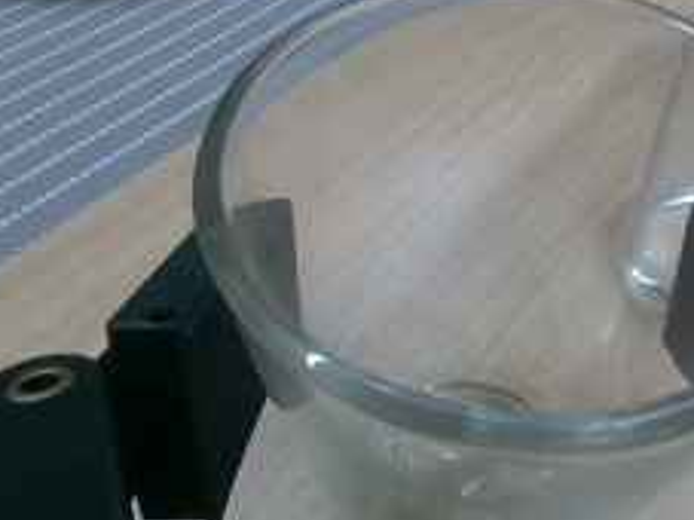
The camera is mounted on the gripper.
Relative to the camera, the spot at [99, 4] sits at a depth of 0.278 m.
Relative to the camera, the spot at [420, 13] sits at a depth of 0.094 m.
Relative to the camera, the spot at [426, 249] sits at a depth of 0.138 m.
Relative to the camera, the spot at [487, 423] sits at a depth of 0.053 m.
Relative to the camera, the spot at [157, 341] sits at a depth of 0.074 m.
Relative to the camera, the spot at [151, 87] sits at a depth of 0.246 m.
